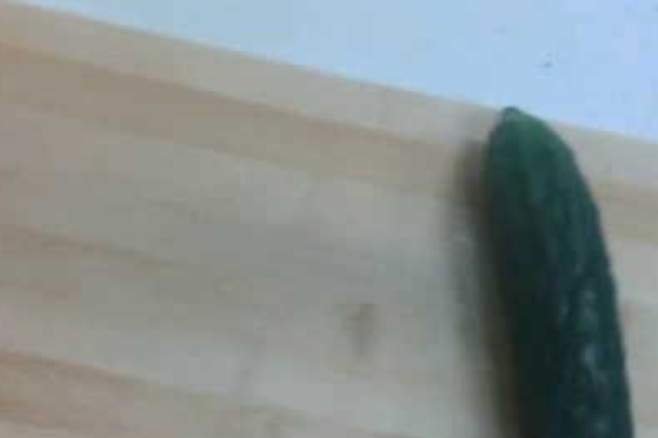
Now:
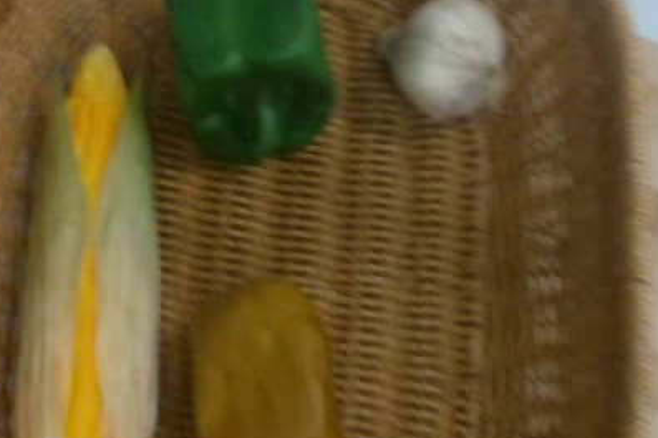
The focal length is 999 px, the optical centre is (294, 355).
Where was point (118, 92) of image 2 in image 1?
out of view
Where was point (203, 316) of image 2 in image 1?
out of view
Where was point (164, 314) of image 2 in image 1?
out of view
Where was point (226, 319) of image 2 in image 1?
out of view
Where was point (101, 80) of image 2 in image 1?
out of view
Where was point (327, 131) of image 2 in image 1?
out of view
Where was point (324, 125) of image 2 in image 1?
out of view
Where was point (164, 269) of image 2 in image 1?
out of view
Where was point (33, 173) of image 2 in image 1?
out of view
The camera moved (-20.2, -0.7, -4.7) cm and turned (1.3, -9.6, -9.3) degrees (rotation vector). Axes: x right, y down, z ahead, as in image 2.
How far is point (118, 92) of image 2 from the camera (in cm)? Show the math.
In image 1: out of view, so can't triangulate
Depth ≈ 41.6 cm
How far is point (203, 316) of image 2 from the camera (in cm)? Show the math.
In image 1: out of view, so can't triangulate
Depth ≈ 38.2 cm
